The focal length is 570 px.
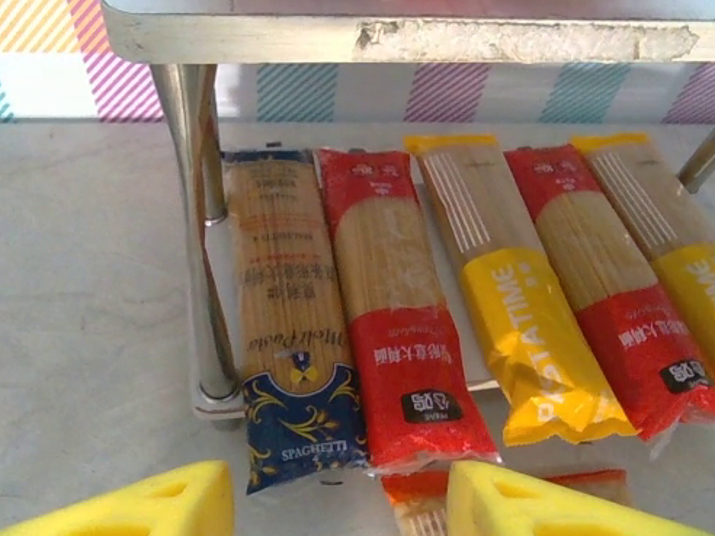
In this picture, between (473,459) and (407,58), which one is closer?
(407,58)

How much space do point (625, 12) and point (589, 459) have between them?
0.377 meters

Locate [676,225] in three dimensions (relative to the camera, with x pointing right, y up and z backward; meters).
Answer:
(0.274, 0.036, -0.498)

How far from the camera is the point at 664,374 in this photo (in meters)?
0.398

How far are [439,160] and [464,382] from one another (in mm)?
208

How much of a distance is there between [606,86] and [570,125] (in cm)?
6.0

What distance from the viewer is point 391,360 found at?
0.374 metres

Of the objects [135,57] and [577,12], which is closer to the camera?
[135,57]

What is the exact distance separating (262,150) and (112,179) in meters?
0.182

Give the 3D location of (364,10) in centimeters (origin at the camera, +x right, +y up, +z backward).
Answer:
(0.2, 7.4, -16.5)

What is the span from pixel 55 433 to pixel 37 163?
0.964 feet

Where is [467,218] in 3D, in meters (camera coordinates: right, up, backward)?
(0.088, 0.040, -0.466)

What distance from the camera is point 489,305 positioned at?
423mm

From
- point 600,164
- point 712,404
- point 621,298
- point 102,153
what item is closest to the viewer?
point 712,404

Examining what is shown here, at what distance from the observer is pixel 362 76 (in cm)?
63.2

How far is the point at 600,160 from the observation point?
21.66 inches

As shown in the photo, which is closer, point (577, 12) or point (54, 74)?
point (577, 12)

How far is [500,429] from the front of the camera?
18.07 inches

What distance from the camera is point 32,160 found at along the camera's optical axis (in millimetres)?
568

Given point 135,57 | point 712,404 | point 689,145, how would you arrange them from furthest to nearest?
point 689,145, point 712,404, point 135,57

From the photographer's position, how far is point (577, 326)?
0.416 m

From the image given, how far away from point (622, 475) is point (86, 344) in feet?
1.438

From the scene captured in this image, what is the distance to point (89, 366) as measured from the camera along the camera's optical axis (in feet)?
1.470
